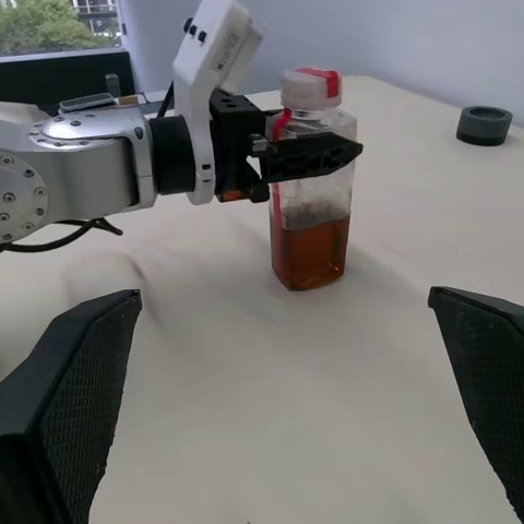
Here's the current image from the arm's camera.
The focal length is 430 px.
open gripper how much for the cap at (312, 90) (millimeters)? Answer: 36 millimeters
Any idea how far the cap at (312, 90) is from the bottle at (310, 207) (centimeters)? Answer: 7.9 centimeters
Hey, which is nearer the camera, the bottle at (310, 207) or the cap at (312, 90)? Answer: the cap
